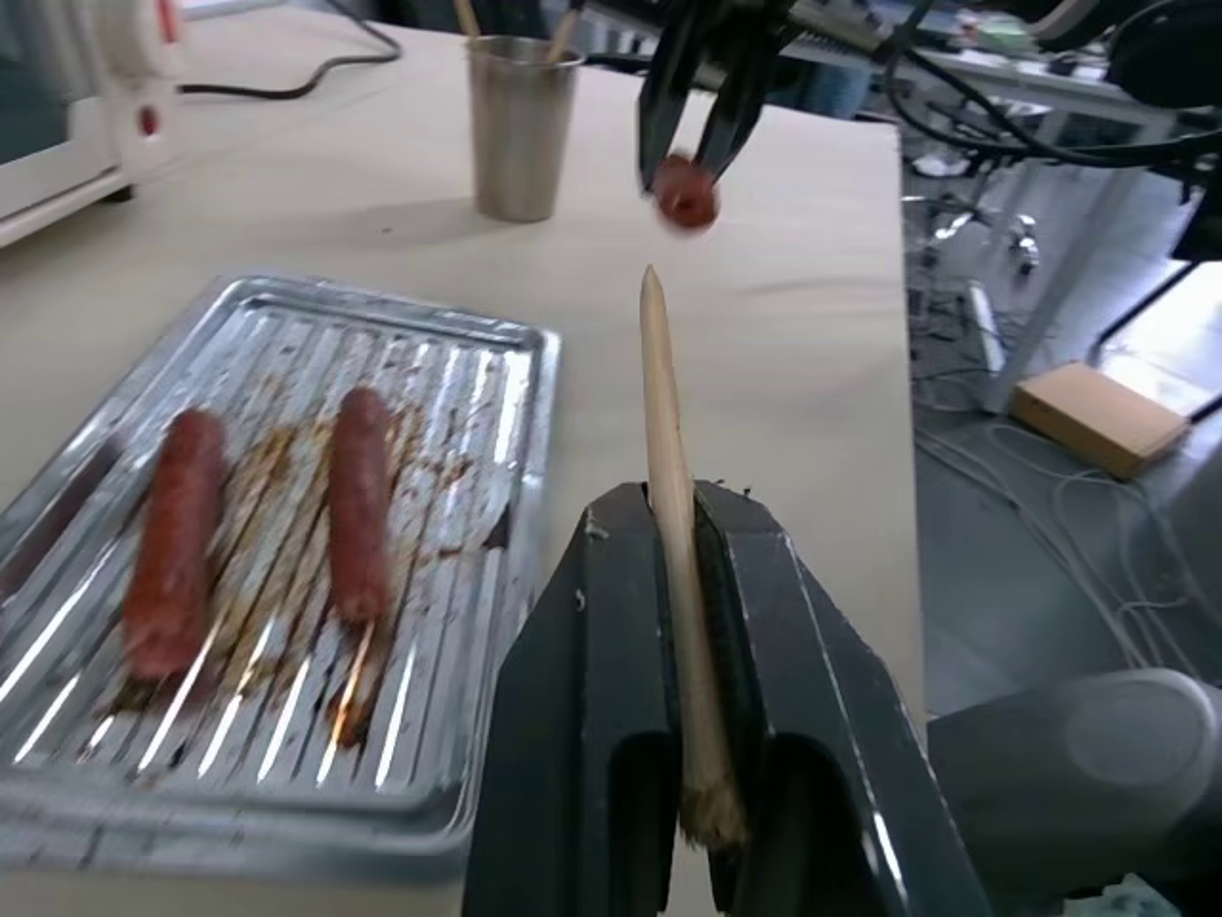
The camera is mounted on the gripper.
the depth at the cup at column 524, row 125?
39.5 centimeters.
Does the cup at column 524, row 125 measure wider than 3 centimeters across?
Yes.
